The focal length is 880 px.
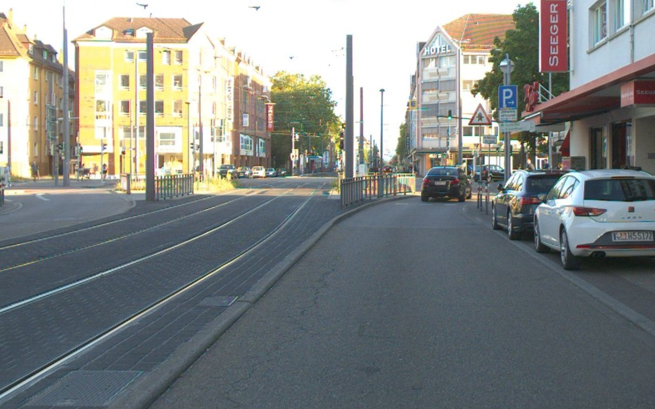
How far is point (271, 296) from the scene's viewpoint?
10.6 metres

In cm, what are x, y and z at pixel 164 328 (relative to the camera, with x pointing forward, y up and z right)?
(812, -105, -145)

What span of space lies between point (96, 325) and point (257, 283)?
2.98 metres

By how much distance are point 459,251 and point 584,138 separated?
55.4 feet

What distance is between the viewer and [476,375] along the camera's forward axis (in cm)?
653

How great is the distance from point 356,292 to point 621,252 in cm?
415

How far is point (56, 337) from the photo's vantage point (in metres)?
7.85

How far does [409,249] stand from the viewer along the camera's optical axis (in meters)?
16.3

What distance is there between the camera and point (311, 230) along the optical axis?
64.6 feet

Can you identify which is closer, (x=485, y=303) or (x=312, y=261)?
(x=485, y=303)

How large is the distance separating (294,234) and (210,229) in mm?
2793

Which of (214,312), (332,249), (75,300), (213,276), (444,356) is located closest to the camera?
(444,356)

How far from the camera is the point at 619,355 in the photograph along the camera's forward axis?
719cm

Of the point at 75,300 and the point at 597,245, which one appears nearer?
the point at 75,300

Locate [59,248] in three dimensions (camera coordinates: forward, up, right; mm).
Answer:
(16354, -739, -4744)

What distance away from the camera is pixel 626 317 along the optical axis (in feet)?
29.6

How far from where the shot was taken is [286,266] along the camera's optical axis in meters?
13.1

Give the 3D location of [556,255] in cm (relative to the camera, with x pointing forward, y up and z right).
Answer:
(1496, -84, 393)

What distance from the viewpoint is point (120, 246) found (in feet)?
53.5

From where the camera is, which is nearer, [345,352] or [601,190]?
[345,352]

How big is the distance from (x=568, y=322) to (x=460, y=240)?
958 centimetres

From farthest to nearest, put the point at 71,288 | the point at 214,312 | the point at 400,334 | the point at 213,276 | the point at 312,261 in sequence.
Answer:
1. the point at 312,261
2. the point at 213,276
3. the point at 71,288
4. the point at 214,312
5. the point at 400,334

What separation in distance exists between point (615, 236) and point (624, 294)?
213cm
